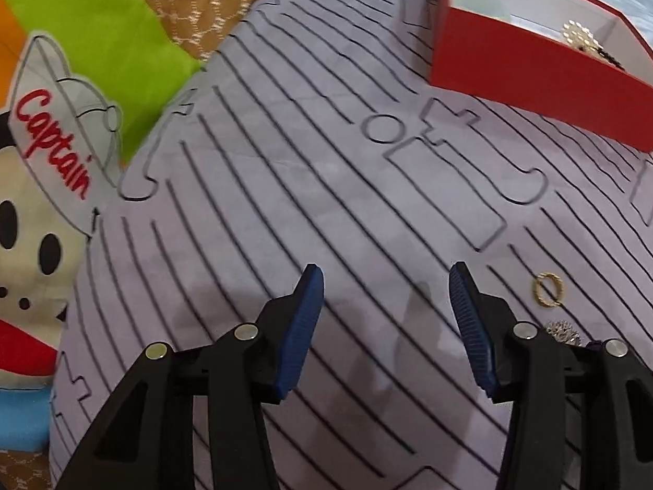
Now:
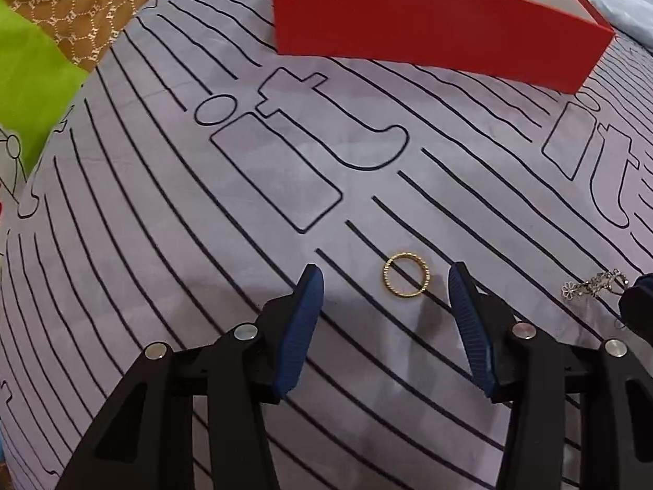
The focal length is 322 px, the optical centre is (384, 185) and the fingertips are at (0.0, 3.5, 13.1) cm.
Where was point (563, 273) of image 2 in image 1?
[641, 298]
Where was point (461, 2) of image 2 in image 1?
[582, 71]
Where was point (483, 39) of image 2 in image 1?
[597, 104]
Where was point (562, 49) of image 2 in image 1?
[647, 118]
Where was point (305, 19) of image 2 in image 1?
[466, 61]
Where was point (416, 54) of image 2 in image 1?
[543, 107]
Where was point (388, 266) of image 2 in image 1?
[536, 282]
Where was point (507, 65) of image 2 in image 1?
[606, 125]
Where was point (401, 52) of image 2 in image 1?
[532, 103]
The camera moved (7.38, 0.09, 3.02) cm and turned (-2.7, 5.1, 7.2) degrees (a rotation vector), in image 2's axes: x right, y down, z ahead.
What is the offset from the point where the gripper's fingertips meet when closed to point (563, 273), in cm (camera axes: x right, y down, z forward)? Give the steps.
Match in image 1: (641, 298)
Lens distortion: too large to triangulate
Depth ≈ 14.4 cm
Right of the camera ≈ 9.3 cm
Down from the camera ≈ 4.5 cm
From the fingertips = (right, down, depth) − fingertips = (9.3, 4.5, 14.4) − (0.0, 3.5, 13.1) = (9.3, 1.0, 1.3) cm
Between the fingers? no
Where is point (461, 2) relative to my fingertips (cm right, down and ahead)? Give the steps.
Match in image 1: (582, 71)
Lens distortion: too large to triangulate
Depth ≈ 16.0 cm
Right of the camera ≈ 4.5 cm
Down from the camera ≈ -10.6 cm
From the fingertips = (right, down, depth) − fingertips = (4.5, -10.6, 16.0) − (0.0, 3.5, 13.1) = (4.5, -14.1, 2.9) cm
Between the fingers? no
